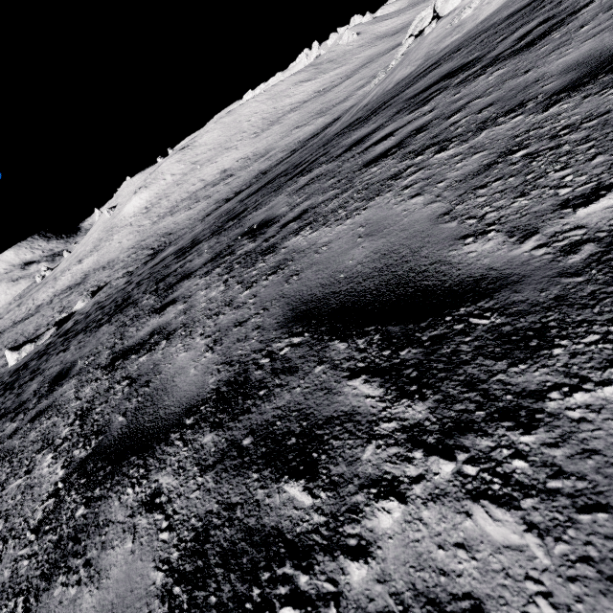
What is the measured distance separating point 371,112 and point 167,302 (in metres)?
6.87

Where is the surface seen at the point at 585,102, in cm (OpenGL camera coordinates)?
(166, 121, -182)

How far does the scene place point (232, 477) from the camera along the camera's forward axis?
1.19 m

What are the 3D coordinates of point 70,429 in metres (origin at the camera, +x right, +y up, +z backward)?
(-2.11, -1.10, -2.74)

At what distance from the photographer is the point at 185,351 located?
2564 millimetres

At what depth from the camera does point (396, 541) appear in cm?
73

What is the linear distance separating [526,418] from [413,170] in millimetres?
2496

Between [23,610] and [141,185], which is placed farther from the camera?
[141,185]

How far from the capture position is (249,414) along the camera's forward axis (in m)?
1.42

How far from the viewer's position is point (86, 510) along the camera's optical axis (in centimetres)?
160

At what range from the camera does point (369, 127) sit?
238 inches

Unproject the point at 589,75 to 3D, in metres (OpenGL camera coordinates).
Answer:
(1.92, 1.57, -2.08)

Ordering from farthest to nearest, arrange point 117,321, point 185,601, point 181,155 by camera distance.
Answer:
point 181,155, point 117,321, point 185,601

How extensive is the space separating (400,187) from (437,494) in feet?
7.83

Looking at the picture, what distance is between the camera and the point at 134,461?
1694 mm

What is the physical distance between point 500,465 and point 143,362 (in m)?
3.10

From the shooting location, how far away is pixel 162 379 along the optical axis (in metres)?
2.38

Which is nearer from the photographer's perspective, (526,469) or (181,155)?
(526,469)

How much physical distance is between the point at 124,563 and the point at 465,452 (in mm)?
1315

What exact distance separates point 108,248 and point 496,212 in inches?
2670

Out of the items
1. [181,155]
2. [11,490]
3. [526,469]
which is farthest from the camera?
[181,155]

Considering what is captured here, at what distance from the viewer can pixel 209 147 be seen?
65.8 meters

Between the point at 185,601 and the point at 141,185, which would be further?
the point at 141,185
